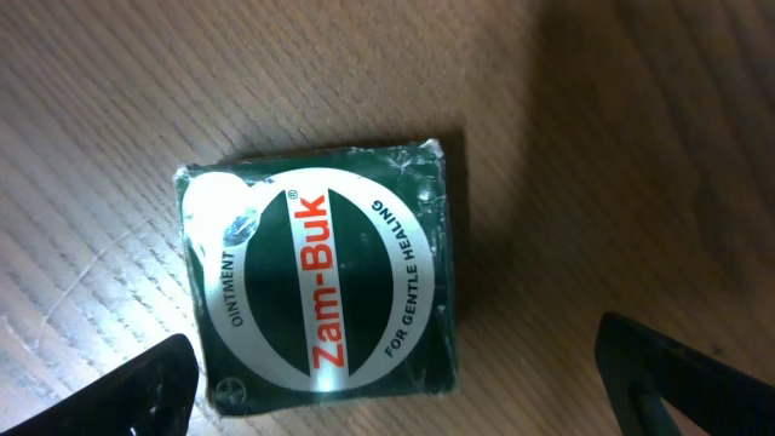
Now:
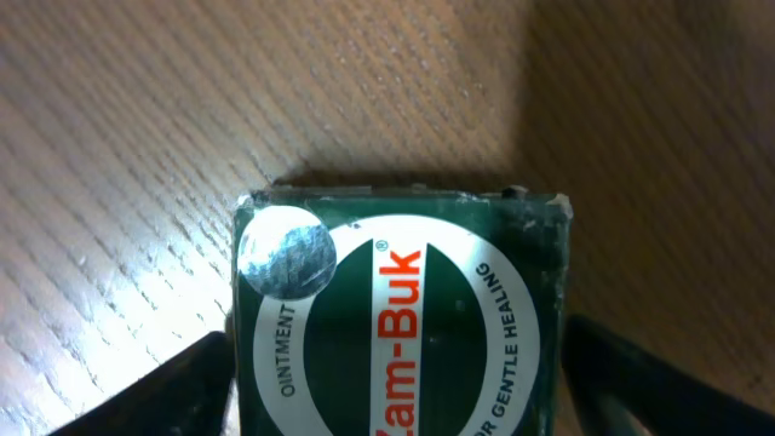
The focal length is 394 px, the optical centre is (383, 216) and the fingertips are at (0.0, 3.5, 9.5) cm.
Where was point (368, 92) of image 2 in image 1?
[272, 73]
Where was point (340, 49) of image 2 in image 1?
[247, 37]
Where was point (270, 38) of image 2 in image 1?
[189, 29]
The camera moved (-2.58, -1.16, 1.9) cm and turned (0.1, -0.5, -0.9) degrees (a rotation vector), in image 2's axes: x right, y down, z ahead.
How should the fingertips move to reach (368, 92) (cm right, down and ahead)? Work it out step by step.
Match in image 1: (272, 73)
Lens distortion: small
Corrected for the turn = (272, 73) rotated by (-0.1, 0.5, 0.9) degrees = (278, 72)
Shift in x = 278 − 368 = -90 px
Pixels from centre = 278 − 383 = -105 px
Depth = (focal length × move right − pixels from centre × move ahead) ÷ shift = (394 × (-2.58) − (-105) × 1.9) ÷ (-90) = (-1016.52 − (-199.5)) ÷ (-90) = -817.02 ÷ (-90) = 9.1 cm
Right of the camera = (x − centre x) × depth ÷ focal length = (368 − 383) × 9.1 ÷ 394 = -0.3 cm
Down from the camera = (y − centre y) × depth ÷ focal length = (92 − 216) × 9.1 ÷ 394 = -2.9 cm
From the fingertips = (right, down, depth) − fingertips = (-0.3, -2.9, 9.1) − (0.0, 3.5, 9.5) = (-0.3, -6.4, -0.4) cm
Would closing now pinch that exact spot? no
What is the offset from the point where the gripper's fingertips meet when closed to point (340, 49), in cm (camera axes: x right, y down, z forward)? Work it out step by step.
Match in image 1: (247, 37)
Lens distortion: small
Corrected for the turn = (247, 37) rotated by (-0.1, 0.5, 0.9) degrees = (254, 36)
Shift in x = 254 − 340 = -86 px
Pixels from centre = 254 − 383 = -129 px
Depth = (focal length × move right − pixels from centre × move ahead) ÷ shift = (394 × (-2.58) − (-129) × 1.9) ÷ (-86) = (-1016.52 − (-245.1)) ÷ (-86) = -771.42 ÷ (-86) = 9.0 cm
Right of the camera = (x − centre x) × depth ÷ focal length = (340 − 383) × 9.0 ÷ 394 = -1.0 cm
Down from the camera = (y − centre y) × depth ÷ focal length = (49 − 216) × 9.0 ÷ 394 = -3.8 cm
From the fingertips = (right, down, depth) − fingertips = (-1.0, -3.8, 9.0) − (0.0, 3.5, 9.5) = (-1.0, -7.3, -0.5) cm
Would closing now pinch that exact spot? no
